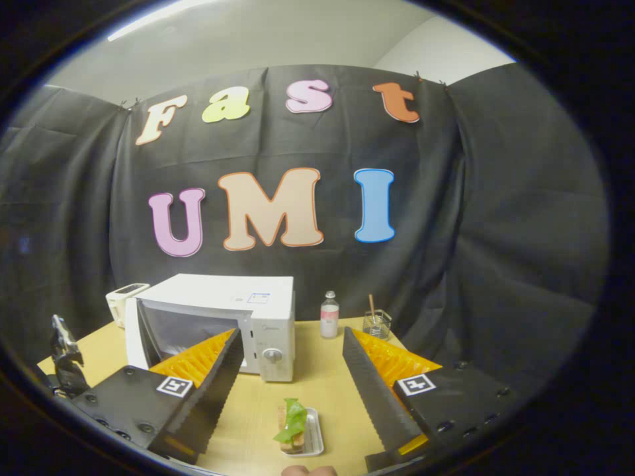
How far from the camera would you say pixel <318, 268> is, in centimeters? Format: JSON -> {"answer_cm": 75.1}
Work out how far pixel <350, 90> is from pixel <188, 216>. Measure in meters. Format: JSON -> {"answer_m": 0.900}
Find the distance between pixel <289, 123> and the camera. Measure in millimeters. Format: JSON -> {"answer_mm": 694}
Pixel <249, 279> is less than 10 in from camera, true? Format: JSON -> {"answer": false}
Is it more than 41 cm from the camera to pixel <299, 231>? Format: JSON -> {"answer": true}
